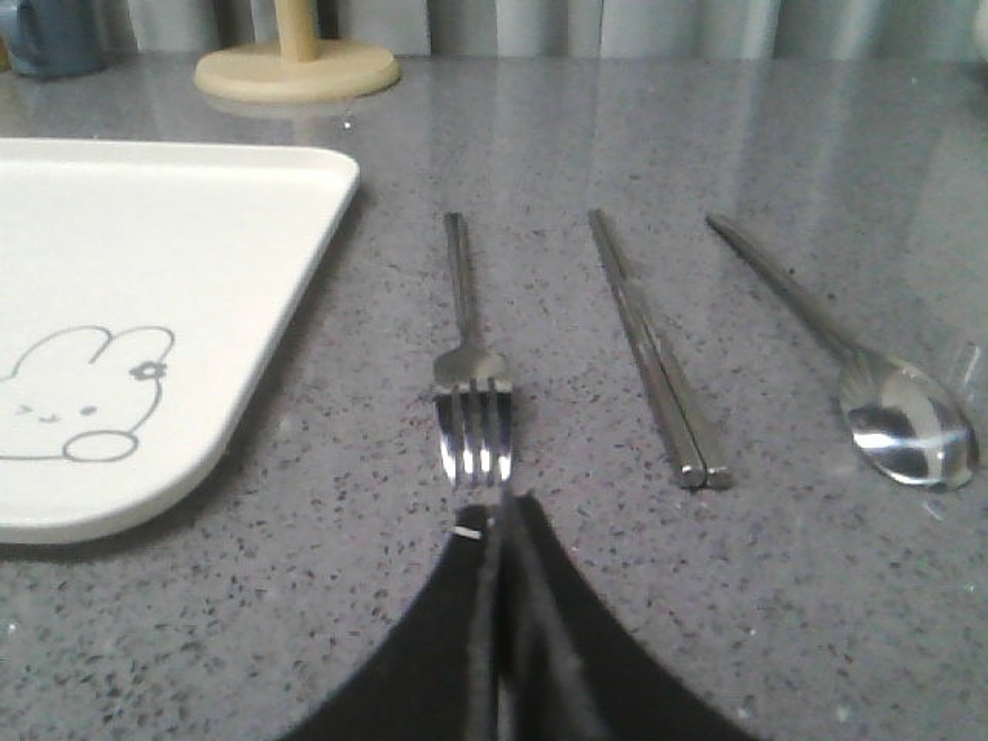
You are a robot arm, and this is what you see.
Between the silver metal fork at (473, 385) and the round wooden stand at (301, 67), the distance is four hundred nine millimetres.
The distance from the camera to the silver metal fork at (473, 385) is two hundred thirty-one millimetres.
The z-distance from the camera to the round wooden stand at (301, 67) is five hundred fifty-three millimetres.
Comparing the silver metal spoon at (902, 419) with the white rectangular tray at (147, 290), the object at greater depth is the white rectangular tray.
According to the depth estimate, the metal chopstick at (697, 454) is two hundred fourteen millimetres from the camera.
